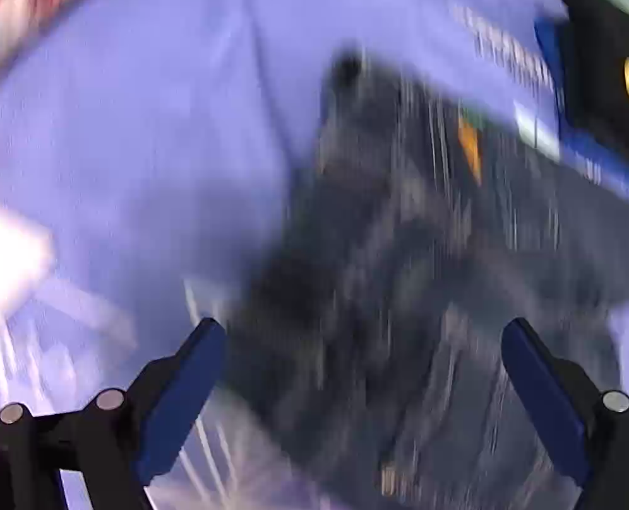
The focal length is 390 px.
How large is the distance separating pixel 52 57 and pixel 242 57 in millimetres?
131

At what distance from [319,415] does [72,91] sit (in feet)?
0.75

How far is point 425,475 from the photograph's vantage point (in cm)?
19.8

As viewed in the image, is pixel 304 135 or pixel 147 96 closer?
pixel 147 96

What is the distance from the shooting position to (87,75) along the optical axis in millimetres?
188

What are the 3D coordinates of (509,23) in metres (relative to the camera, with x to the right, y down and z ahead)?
(0.227, -0.274, 0.361)

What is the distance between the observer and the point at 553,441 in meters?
0.07

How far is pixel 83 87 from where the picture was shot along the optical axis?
0.19m

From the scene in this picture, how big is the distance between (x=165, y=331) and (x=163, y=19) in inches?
8.00

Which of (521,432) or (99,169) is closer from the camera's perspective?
(99,169)

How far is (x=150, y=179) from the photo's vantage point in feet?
0.65

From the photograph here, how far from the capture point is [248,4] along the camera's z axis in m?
0.25

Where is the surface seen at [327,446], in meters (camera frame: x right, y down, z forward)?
(0.004, 0.101, 0.189)

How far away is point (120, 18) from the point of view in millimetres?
205

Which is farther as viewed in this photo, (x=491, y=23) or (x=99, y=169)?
(x=491, y=23)

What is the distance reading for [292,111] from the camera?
9.53 inches

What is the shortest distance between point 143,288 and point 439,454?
19.0 cm

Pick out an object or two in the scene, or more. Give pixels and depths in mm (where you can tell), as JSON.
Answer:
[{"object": "purple printed bedsheet", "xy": [141, 118], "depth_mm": 201}, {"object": "dark blue jeans", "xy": [425, 270]}]
